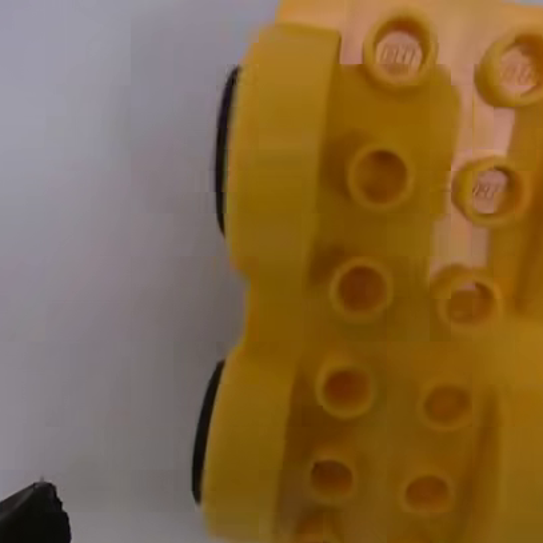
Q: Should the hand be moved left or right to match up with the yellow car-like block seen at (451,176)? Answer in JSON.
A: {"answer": "right"}
